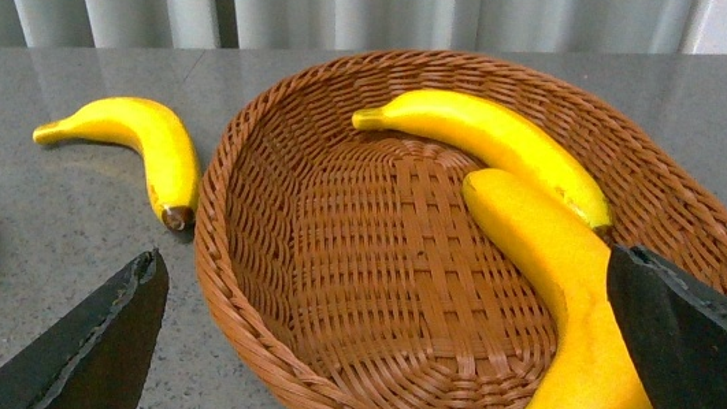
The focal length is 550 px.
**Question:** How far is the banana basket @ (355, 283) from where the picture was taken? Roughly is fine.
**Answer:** 0.29 m

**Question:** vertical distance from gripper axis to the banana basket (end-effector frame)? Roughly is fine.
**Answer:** down by 0.15 m

